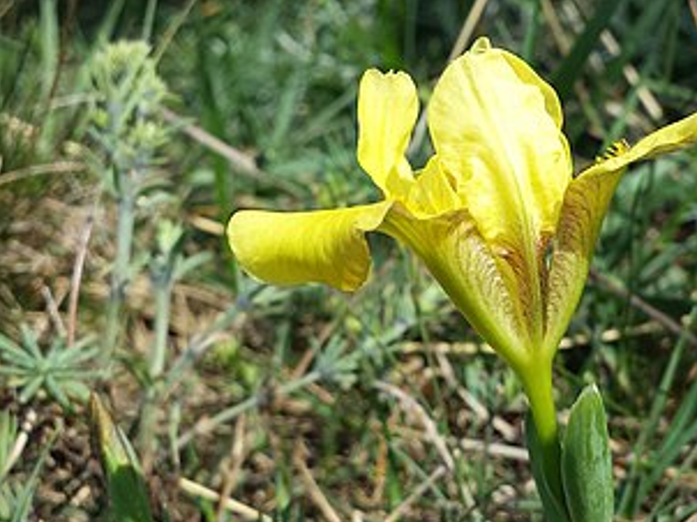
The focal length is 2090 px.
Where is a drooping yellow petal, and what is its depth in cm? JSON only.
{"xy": [605, 176], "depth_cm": 23.8}
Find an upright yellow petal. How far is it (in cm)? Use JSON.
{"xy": [501, 146], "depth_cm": 24.0}
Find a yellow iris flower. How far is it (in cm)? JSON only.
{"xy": [485, 202], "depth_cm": 24.1}
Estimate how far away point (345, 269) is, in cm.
22.7
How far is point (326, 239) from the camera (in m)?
0.23
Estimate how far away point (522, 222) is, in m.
0.24
